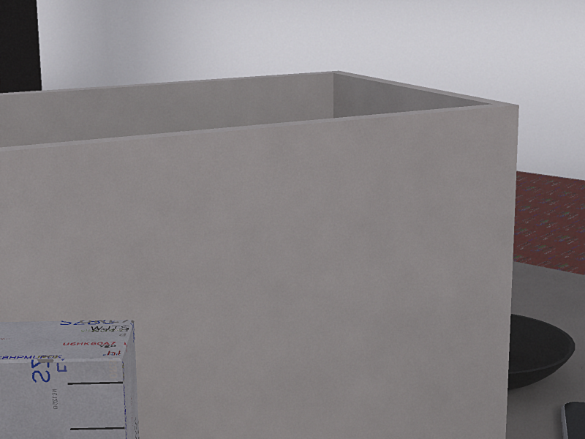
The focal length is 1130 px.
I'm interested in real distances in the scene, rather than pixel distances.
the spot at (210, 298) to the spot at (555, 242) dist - 155.0 in
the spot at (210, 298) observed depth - 22.1 in
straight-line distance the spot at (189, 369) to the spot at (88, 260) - 3.1 in
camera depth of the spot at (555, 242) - 171.4 in
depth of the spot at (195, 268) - 21.8 in
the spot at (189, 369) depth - 22.2 in
